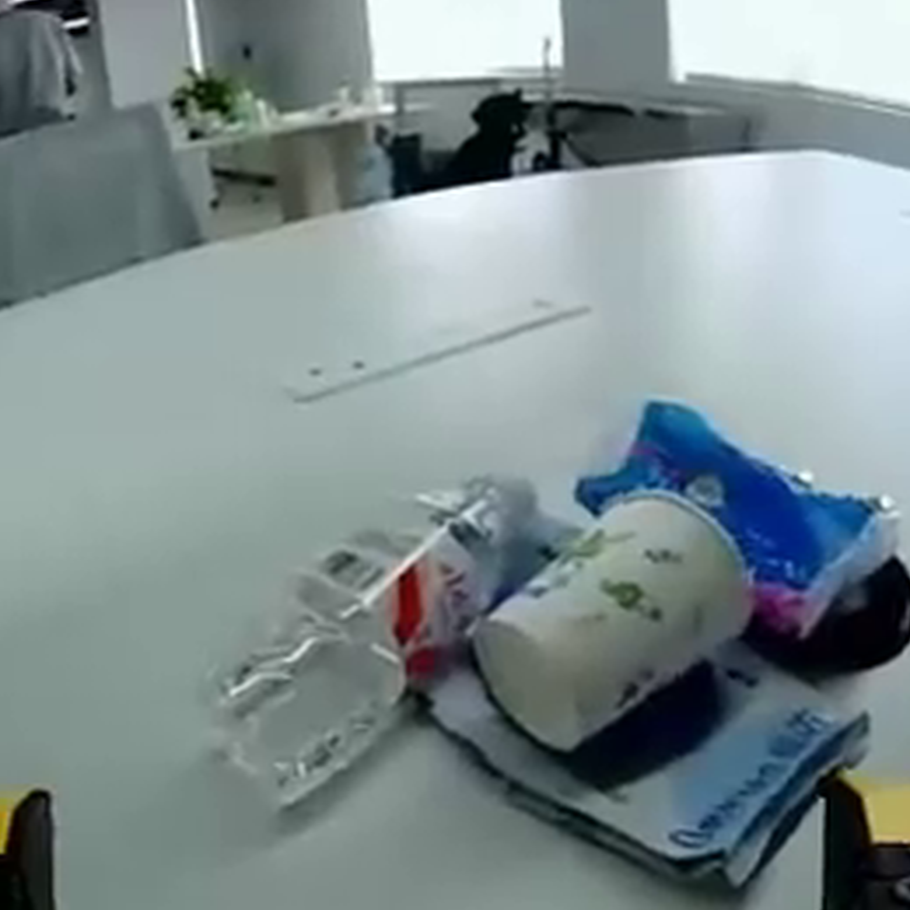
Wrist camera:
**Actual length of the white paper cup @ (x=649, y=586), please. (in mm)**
99 mm.

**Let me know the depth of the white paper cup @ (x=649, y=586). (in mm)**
235 mm.

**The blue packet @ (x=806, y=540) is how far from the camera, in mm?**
284 mm.

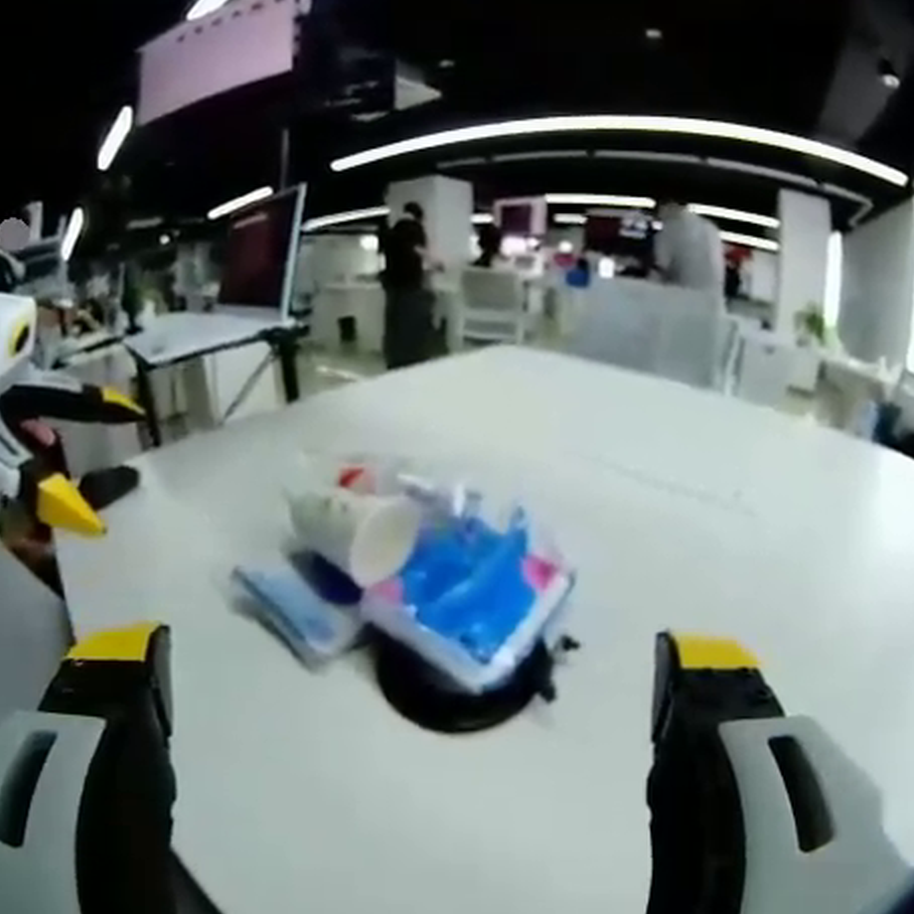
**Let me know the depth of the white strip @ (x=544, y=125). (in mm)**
3068 mm.

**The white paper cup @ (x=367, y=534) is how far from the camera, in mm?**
289 mm.

